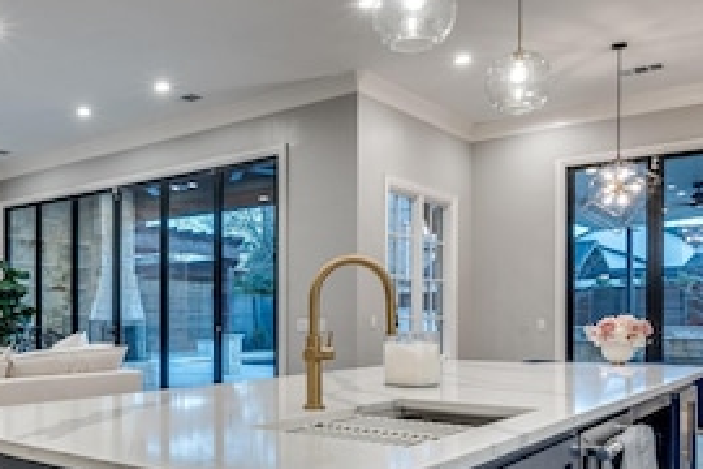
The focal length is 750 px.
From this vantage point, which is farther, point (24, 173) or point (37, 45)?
point (24, 173)

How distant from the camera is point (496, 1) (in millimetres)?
5348

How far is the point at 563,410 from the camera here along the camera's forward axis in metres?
2.00

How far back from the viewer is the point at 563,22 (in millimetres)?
5781

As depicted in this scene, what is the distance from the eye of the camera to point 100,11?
4.99 m

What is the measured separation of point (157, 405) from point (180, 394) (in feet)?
0.91

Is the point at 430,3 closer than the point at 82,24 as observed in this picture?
Yes

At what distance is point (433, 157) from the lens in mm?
7826

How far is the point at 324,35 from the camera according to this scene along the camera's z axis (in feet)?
18.6

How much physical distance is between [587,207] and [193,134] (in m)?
3.94

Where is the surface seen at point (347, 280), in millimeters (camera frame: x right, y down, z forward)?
(-76, 402, 6447)

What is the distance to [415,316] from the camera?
7.50 m

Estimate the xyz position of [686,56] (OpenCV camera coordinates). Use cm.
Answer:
(247, -132, 673)

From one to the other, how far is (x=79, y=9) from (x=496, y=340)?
538 cm

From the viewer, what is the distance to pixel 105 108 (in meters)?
7.22

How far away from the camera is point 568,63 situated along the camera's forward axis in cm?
666

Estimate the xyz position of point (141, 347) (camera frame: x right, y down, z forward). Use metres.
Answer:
(-2.36, 1.27, 8.07)

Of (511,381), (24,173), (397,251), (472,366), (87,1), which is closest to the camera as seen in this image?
(511,381)

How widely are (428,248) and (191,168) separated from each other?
2.52 metres

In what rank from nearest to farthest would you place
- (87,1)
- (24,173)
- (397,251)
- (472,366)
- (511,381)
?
(511,381)
(472,366)
(87,1)
(397,251)
(24,173)

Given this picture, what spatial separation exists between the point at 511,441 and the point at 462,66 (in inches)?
212

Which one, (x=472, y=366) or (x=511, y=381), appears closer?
(x=511, y=381)

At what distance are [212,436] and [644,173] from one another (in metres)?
6.39
